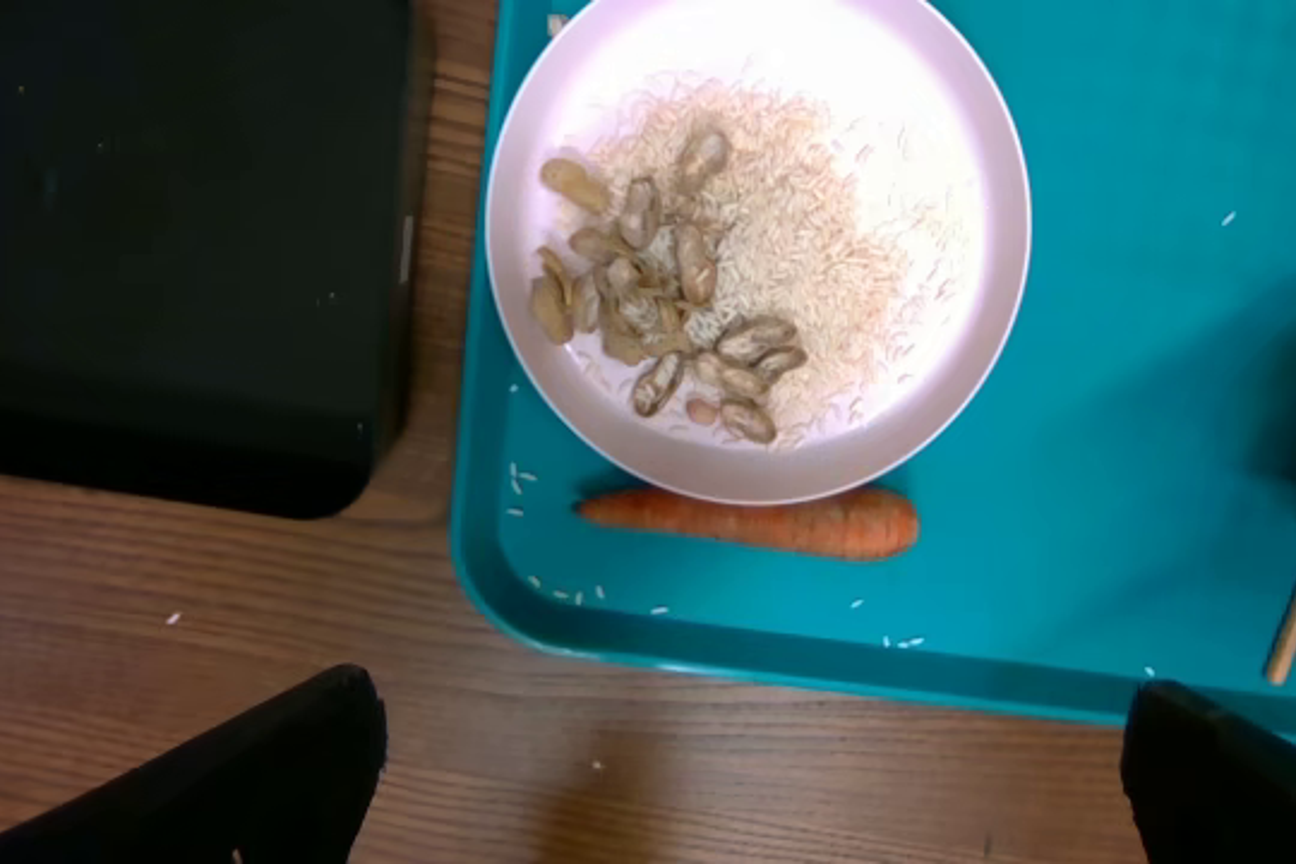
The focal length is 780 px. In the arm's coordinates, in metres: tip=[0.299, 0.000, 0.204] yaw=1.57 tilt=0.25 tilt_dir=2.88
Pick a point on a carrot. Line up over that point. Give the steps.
Carrot: pixel (858, 526)
Going straight down, the gripper lands at: (718, 409)
Error right in the image: about 0.052 m
Error up in the image: about -0.042 m
Image right, in the arm's axes = (cos(yaw), sin(yaw)) = (cos(1.57), sin(1.57)) = (0.001, 1.000)
Image up, in the arm's axes = (-sin(yaw), cos(yaw)) = (-1.000, 0.001)
Move = error right * image right + error up * image up = 0.052 * (0.001, 1.000) + (-0.042) * (-1.000, 0.001) = (0.042, 0.052) m
New position = tip + move = (0.299, 0.000) + (0.042, 0.052) = (0.341, 0.052) m
Distance to move = sqrt(0.042^2 + 0.052^2) = 0.067 m
Already lined up (within 0.02 m)? 0.067 >= 0.02, so no
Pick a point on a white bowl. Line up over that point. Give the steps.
White bowl: pixel (901, 68)
Going straight down, the gripper lands at: (718, 409)
Error right in the image: about 0.063 m
Error up in the image: about 0.120 m
Image right, in the arm's axes = (cos(yaw), sin(yaw)) = (cos(1.57), sin(1.57)) = (0.001, 1.000)
Image up, in the arm's axes = (-sin(yaw), cos(yaw)) = (-1.000, 0.001)
Move = error right * image right + error up * image up = 0.063 * (0.001, 1.000) + 0.120 * (-1.000, 0.001) = (-0.120, 0.063) m
New position = tip + move = (0.299, 0.000) + (-0.120, 0.063) = (0.179, 0.063) m
Distance to move = sqrt((-0.120)^2 + 0.063^2) = 0.136 m
Already lined up (within 0.02 m)? 0.136 >= 0.02, so no
